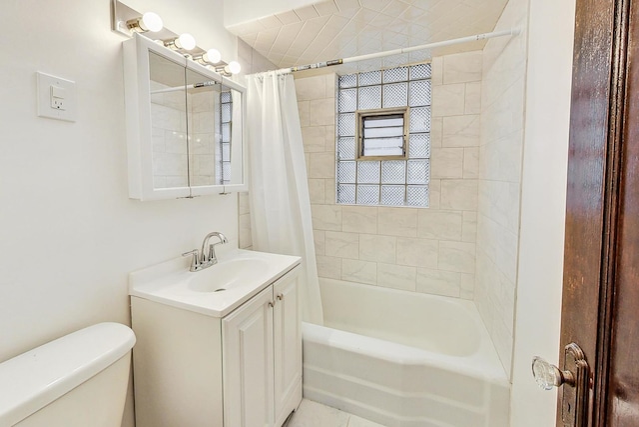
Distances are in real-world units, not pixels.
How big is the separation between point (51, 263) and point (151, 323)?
0.41m

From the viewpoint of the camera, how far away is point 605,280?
42 centimetres

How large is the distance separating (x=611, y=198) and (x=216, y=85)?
169cm

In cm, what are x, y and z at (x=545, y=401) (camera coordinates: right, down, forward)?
(73, 61, 92)

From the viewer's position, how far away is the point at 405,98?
2289 mm

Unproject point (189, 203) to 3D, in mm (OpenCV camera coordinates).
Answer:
(-698, -53, 1521)

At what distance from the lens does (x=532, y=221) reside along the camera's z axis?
1016mm

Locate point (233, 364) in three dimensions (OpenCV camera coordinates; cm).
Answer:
(-33, 58, 108)

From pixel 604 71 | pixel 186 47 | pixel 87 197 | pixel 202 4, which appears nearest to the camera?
pixel 604 71

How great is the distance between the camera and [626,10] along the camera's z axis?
0.38 meters

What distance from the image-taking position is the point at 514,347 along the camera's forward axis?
127 centimetres

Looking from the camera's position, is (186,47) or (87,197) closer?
(87,197)

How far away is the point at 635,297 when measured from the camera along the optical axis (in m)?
0.37

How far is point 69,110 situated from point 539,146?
164 cm

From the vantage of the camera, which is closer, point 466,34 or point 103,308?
point 103,308

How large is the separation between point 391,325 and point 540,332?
4.96ft

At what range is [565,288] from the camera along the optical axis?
0.54 m

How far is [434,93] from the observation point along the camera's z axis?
2.13m

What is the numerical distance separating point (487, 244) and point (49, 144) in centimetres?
217

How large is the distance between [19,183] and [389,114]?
2.24 metres

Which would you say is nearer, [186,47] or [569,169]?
[569,169]

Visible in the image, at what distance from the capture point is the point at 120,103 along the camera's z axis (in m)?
1.17

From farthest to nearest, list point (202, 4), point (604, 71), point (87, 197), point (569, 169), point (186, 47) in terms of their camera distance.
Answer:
point (202, 4) > point (186, 47) > point (87, 197) > point (569, 169) > point (604, 71)
